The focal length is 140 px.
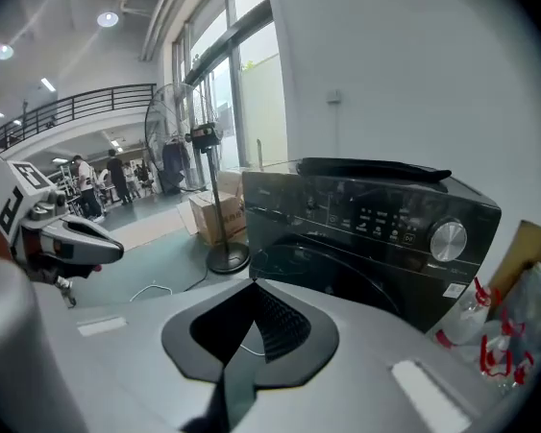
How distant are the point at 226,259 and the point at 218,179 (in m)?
0.930

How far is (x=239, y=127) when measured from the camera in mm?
1658

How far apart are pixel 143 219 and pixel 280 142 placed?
2.658m

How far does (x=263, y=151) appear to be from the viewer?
1.561 m

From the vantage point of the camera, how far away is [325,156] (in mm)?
905

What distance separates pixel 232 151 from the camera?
1.938m

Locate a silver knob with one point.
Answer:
(448, 239)

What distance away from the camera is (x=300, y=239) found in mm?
338

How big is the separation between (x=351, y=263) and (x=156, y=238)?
2087 millimetres

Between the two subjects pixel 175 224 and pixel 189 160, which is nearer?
pixel 175 224

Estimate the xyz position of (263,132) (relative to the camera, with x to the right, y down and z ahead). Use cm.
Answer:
(-6.3, -92.3, 145.8)

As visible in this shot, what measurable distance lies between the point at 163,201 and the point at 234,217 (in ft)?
8.857

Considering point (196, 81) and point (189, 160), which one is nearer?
point (196, 81)

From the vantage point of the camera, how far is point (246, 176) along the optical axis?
0.399 meters

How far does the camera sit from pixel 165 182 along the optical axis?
11.450 feet

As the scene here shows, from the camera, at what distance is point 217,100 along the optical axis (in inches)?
68.06

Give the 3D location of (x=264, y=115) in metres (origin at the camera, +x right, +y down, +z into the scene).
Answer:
(-0.046, -1.081, 1.357)

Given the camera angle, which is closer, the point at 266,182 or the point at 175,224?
the point at 266,182
